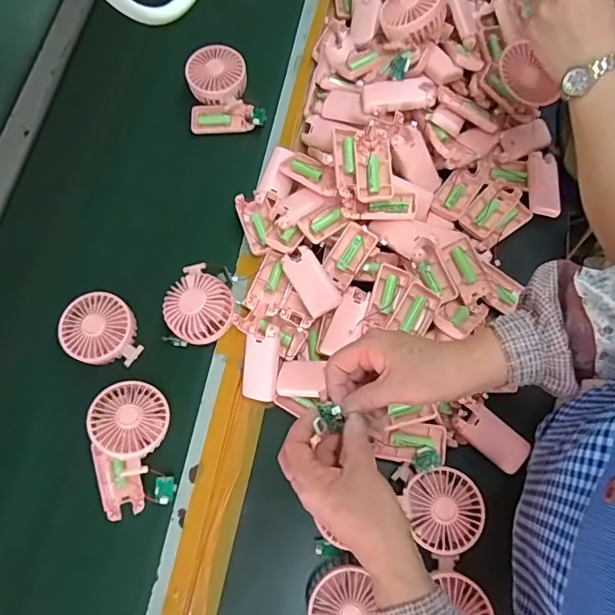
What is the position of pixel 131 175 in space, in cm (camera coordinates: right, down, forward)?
(-29.0, -21.7, 81.0)

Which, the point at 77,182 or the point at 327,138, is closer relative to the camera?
the point at 327,138

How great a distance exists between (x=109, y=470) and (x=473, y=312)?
489mm

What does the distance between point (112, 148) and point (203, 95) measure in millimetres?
176

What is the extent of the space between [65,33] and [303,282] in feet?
1.910

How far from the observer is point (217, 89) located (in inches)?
29.01

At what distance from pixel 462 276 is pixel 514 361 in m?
0.285

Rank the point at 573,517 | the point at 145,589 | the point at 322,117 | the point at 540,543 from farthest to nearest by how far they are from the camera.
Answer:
the point at 322,117, the point at 145,589, the point at 540,543, the point at 573,517

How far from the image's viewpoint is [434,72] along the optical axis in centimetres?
68.6

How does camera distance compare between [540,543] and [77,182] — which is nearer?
[540,543]

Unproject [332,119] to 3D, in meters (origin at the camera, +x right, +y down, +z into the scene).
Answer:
(0.035, -0.266, 0.697)

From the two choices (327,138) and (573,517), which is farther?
(327,138)

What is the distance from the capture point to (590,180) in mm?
526

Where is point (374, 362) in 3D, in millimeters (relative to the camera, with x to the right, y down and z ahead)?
(53, 44, 389)

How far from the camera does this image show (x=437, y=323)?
589 millimetres

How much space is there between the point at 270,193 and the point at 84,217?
0.342m

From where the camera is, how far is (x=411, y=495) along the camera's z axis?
545mm

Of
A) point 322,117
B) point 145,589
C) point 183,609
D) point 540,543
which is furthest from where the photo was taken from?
point 322,117

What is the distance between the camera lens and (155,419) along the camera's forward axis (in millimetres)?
578

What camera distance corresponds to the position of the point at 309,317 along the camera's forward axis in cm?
61.9

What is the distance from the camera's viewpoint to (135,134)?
0.784m

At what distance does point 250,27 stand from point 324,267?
70.5cm

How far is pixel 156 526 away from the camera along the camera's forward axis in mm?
682
